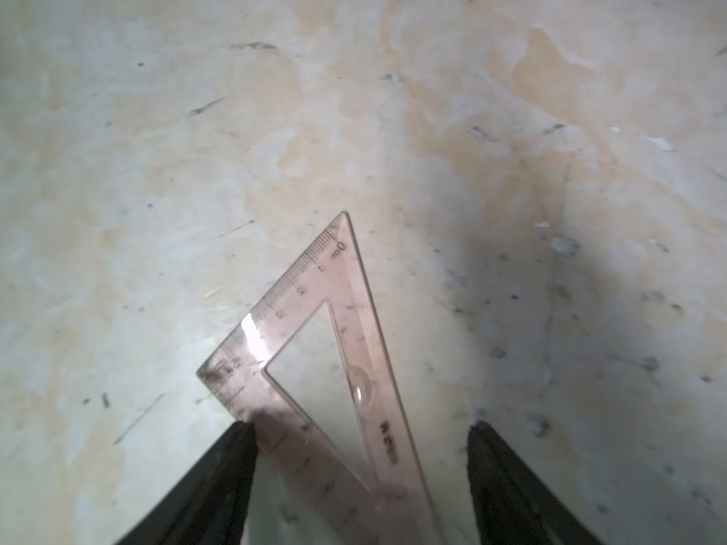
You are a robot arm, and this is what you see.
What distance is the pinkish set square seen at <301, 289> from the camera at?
Roughly 10.1 cm from the viewpoint.
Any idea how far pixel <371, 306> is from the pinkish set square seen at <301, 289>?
I'd say 2.4 cm.
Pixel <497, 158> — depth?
Approximately 11.1 cm.
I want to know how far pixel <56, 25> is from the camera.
Looks like 10.8 cm.
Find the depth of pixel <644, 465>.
The camera is 10.0 cm from pixel <644, 465>.
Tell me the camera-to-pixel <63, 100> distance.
About 10.5 cm from the camera.
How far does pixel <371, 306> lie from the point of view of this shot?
Pixel <371, 306> sits about 10.2 cm away.
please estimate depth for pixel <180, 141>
The camera is 10.6 cm from pixel <180, 141>.
